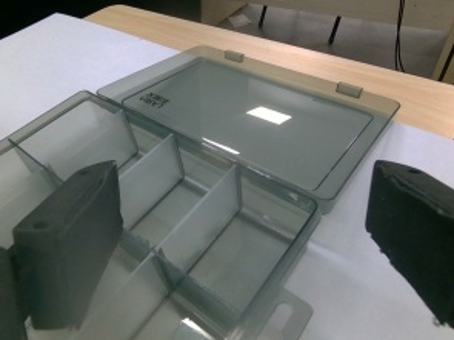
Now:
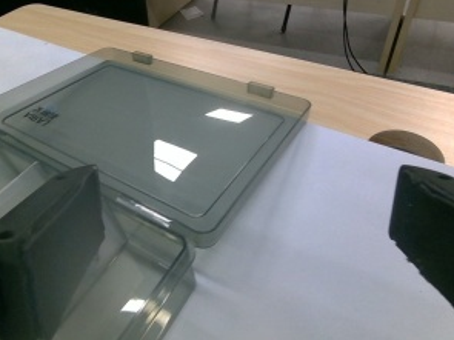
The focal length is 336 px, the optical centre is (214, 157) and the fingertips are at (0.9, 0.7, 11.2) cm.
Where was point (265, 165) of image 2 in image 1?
[362, 154]
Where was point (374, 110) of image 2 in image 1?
out of view
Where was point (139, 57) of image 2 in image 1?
[231, 55]
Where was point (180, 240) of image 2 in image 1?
[311, 204]
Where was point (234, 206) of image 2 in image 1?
[344, 184]
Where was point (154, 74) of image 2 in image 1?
[245, 71]
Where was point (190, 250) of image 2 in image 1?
[317, 213]
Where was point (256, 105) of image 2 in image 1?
[345, 103]
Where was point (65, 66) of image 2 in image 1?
[165, 60]
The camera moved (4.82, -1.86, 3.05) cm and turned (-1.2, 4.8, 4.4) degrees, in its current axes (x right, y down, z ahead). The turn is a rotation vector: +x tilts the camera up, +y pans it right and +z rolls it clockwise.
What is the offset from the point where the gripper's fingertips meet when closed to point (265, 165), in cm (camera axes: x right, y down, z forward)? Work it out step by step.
Same point in image 1: (362, 154)
Lens distortion: small
Without the rotation = (362, 154) rotated by (1.2, -4.8, -4.4) degrees = (329, 137)
Shift in x = 329 - 265 = 64 px
Pixels from centre = 329 - 214 = 115 px
Depth = (focal length * move right - pixels from centre * move ahead) / shift = (336 * 4.82 - 115 * 3.05) / 64 = (1619.52 - 350.75) / 64 = 1268.77 / 64 = 19.8 cm
Right of the camera = (x - centre x) * depth / focal length = (265 - 214) * 19.8 / 336 = 3.0 cm
Down from the camera = (y - centre y) * depth / focal length = (165 - 157) * 19.8 / 336 = 0.5 cm
Offset = (right, down, depth) - fingertips = (3.0, 0.5, 19.8) - (0.9, 0.7, 11.2) = (2.1, -0.2, 8.6) cm
Would closing now pinch that exact spot? no
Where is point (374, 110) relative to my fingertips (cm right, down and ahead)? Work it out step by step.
Same point in image 1: out of view, so can't triangulate
Estimated depth ≈ 26.7 cm
Right of the camera = (x - centre x) * depth / focal length = (374 - 214) * 26.7 / 336 = 12.7 cm
Down from the camera = (y - centre y) * depth / focal length = (110 - 157) * 26.7 / 336 = -3.7 cm
Offset = (right, down, depth) - fingertips = (12.7, -3.7, 26.7) - (0.9, 0.7, 11.2) = (11.8, -4.4, 15.5) cm
Would closing now pinch that exact spot? no
